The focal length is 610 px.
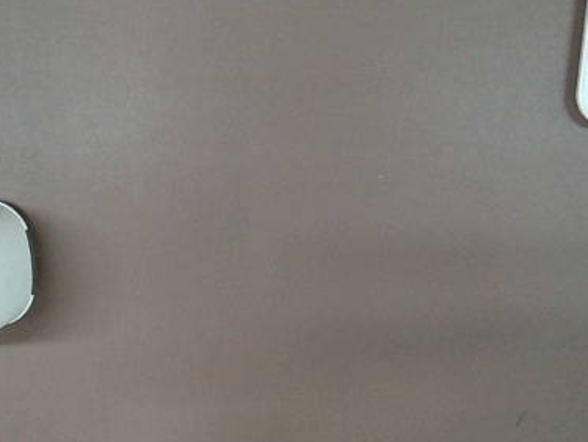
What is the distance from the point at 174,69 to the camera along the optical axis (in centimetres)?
62.6

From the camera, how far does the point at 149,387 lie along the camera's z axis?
64.9 cm

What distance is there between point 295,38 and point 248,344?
1.056ft

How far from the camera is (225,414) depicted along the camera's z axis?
65.8 centimetres

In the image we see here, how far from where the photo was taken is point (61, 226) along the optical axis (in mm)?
627

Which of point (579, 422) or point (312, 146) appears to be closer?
point (312, 146)

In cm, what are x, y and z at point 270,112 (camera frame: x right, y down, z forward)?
(-2.6, -11.1, 63.7)

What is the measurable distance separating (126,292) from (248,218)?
0.505 feet

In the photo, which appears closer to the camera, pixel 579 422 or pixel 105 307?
pixel 105 307

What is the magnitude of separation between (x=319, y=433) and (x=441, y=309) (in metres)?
0.19

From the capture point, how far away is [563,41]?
0.66 m

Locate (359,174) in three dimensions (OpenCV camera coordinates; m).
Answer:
(0.067, -0.047, 0.650)

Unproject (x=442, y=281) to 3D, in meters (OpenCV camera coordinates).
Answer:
(0.158, 0.066, 0.666)

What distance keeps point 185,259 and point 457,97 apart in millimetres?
325

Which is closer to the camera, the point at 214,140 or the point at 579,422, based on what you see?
the point at 214,140

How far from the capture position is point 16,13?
0.61 m

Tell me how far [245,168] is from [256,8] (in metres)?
0.16

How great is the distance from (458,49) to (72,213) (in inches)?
16.97

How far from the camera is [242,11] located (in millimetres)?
627

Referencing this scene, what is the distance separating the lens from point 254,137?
63.8 cm

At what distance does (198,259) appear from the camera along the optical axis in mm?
642
